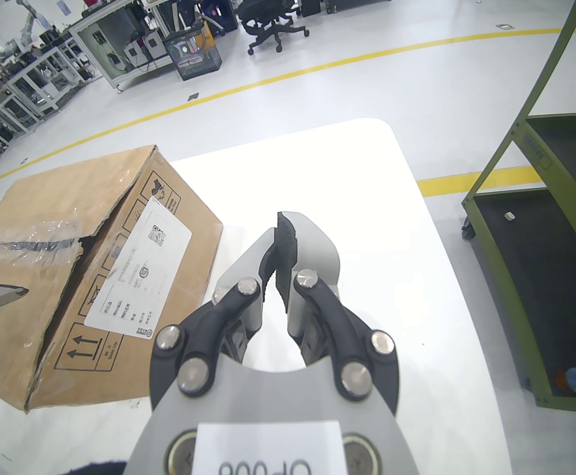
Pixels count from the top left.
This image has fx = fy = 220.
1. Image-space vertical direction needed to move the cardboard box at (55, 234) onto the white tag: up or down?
down
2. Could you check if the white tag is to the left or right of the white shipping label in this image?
right
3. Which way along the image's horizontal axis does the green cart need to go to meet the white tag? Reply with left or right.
left
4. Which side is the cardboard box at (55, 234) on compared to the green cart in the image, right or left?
left
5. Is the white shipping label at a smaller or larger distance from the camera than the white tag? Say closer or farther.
farther
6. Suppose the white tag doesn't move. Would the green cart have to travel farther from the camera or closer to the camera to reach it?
closer
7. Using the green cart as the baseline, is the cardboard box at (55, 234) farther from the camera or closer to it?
closer
